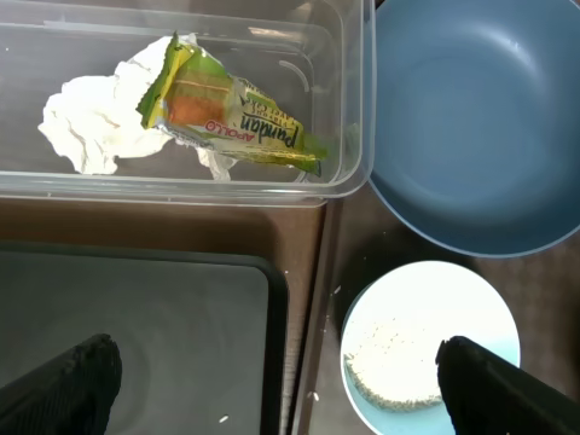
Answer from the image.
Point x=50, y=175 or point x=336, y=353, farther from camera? point x=336, y=353
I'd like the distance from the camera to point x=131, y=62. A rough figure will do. around 10 inches
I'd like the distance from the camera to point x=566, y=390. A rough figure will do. around 12 inches
